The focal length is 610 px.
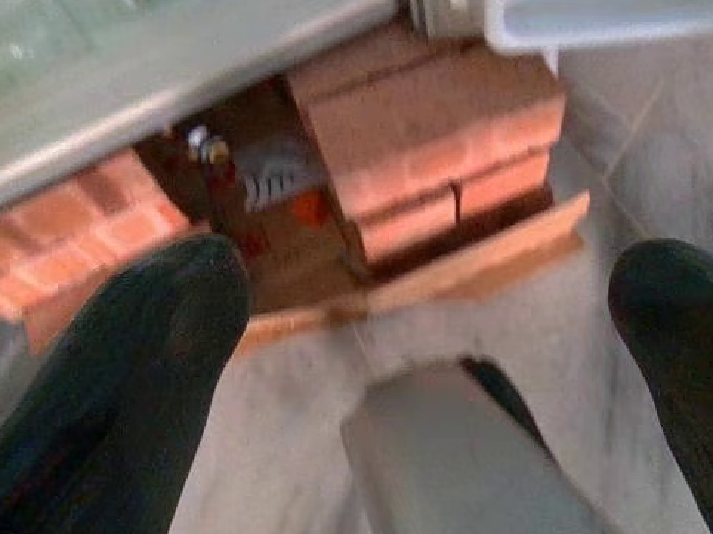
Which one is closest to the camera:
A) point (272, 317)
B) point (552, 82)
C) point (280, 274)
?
point (552, 82)

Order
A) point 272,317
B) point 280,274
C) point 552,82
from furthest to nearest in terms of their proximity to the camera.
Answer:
point 280,274 > point 272,317 > point 552,82

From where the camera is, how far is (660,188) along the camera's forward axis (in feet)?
2.081

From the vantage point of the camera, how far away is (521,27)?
360 mm

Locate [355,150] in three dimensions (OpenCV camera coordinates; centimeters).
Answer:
(-0.1, -9.4, 47.9)

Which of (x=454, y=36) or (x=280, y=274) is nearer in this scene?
(x=454, y=36)

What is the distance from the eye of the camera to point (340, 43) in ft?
1.714

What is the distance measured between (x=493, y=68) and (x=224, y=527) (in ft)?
1.531

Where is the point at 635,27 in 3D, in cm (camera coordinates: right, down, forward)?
(16.9, -14.6, 34.8)

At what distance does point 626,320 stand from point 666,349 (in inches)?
0.46

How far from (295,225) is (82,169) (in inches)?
8.93

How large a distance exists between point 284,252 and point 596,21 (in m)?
0.405

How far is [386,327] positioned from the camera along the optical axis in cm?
61.1

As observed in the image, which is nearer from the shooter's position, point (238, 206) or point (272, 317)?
point (272, 317)

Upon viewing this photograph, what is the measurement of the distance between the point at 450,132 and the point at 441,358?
0.228 metres

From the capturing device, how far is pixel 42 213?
53.3 cm

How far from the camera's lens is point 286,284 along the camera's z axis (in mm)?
643

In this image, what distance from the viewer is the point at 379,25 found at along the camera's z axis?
521mm

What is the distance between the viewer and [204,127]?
730 millimetres

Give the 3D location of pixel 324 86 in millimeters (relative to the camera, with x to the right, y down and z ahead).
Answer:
(-28, -155, 513)

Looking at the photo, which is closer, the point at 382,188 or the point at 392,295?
the point at 382,188

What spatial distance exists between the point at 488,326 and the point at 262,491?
26.3 cm

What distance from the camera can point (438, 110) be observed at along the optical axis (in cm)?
48.1
